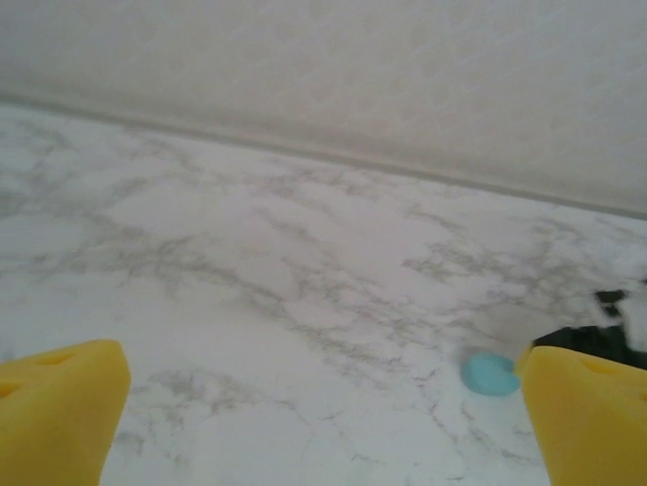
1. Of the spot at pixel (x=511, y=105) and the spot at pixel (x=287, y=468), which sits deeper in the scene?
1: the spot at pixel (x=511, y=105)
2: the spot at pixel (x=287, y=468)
1: the spot at pixel (x=511, y=105)
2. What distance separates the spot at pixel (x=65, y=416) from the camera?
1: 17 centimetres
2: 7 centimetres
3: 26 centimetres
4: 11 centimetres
2: 7 centimetres
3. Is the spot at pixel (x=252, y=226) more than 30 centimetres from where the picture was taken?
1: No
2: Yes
2: Yes
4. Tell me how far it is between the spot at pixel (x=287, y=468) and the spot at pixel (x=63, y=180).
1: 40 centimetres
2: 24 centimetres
1: 40 centimetres
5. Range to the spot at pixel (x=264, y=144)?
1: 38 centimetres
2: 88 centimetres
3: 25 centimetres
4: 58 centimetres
4: 58 centimetres
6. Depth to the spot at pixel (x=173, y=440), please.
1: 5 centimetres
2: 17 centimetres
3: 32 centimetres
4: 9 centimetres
3: 32 centimetres
